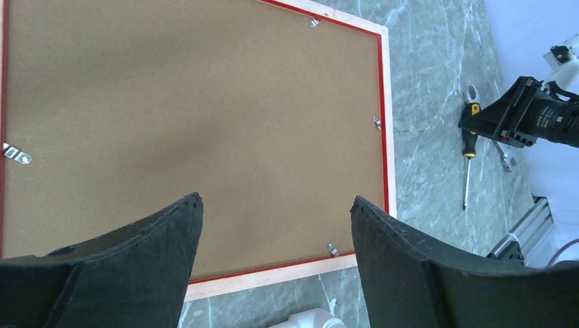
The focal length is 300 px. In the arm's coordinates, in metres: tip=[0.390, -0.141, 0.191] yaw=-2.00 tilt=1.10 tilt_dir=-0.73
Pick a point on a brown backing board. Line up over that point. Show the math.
Brown backing board: pixel (179, 97)
Where the gripper would land: (198, 202)
Offset right in the image ≈ -0.025 m
Offset up in the image ≈ 0.103 m
Image right, in the arm's axes = (cos(yaw), sin(yaw)) = (cos(-2.00), sin(-2.00)) = (-0.416, -0.909)
Image up, in the arm's axes = (-sin(yaw), cos(yaw)) = (0.909, -0.416)
Move = offset right · image right + offset up · image up = -0.025 · (-0.416, -0.909) + 0.103 · (0.909, -0.416) = (0.104, -0.020) m
New position = tip + move = (0.390, -0.141) + (0.104, -0.020) = (0.494, -0.161) m
Length of the move = √(0.104² + (-0.020)²) = 0.106 m
Lined up already (within 0.02 m)? 0.106 ≥ 0.02, so no
